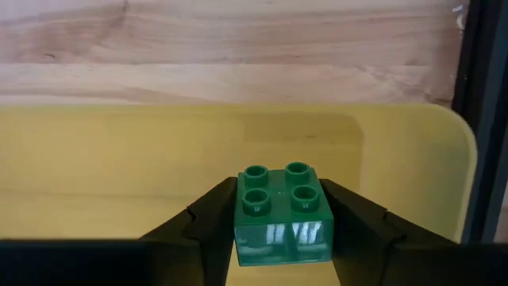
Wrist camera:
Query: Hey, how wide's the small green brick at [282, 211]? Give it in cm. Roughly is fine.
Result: 3 centimeters
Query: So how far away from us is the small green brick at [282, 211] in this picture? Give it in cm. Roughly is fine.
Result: 9 centimeters
